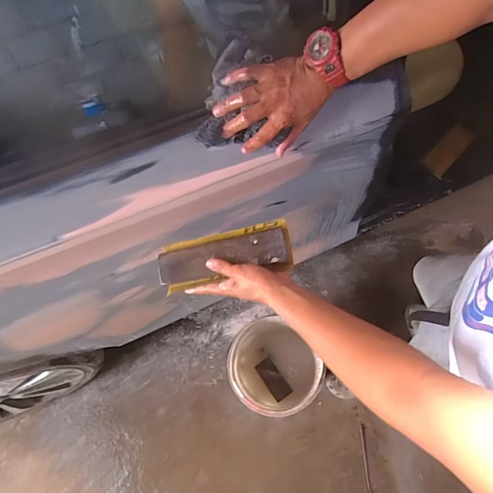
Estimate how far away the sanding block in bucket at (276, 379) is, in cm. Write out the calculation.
Edges: (260, 361), (286, 397)
Physical span ≈ 15.6 cm
Span in pixels = √((286 - 260)² + (397 - 361)²) = 44 px
Focal length ≈ 370 px
Distance = focal length · physical span / span in pixels = 370 · 15.6 / 44 = 131.2 cm
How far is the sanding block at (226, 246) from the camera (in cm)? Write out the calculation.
Edges: (158, 271), (290, 243)
Physical span ≈ 22.9 cm
Span in pixels = √((290 - 158)² + (271 - 243)²) = 135 px
Distance = focal length · physical span / span in pixels = 370 · 22.9 / 135 = 62.8 cm
